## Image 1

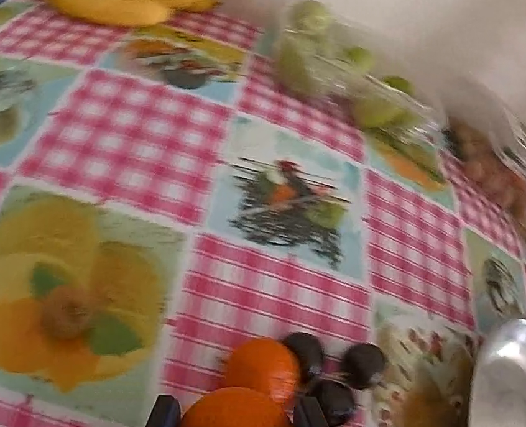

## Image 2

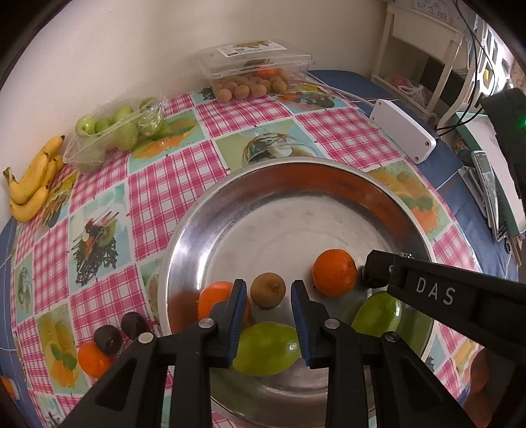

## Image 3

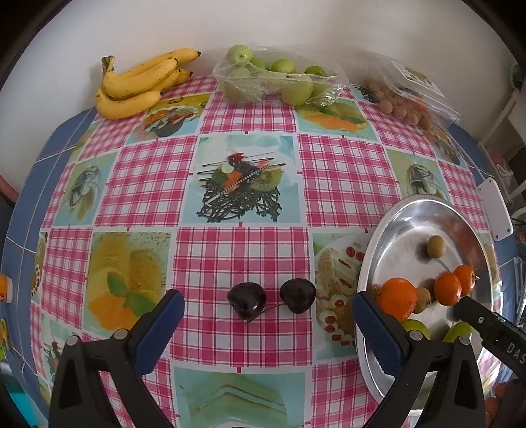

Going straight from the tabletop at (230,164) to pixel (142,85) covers 23.7 centimeters.
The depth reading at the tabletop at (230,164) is 21.3 centimeters.
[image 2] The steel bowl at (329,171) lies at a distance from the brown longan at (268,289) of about 12.5 centimeters.
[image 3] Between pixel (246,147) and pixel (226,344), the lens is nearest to pixel (226,344).
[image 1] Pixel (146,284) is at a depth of 19.3 centimeters.
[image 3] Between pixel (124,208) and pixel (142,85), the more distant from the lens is pixel (142,85).
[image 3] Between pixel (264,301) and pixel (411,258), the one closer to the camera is pixel (264,301).
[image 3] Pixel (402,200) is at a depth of 16.5 centimeters.
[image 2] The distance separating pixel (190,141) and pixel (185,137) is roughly 1.6 centimeters.
